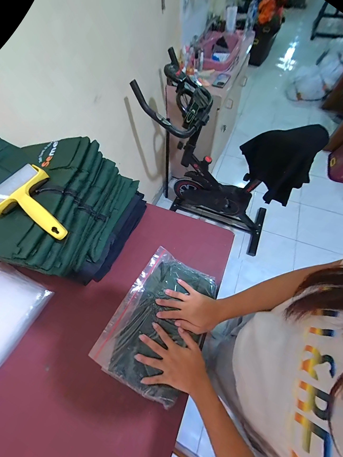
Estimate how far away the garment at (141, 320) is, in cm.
43.4
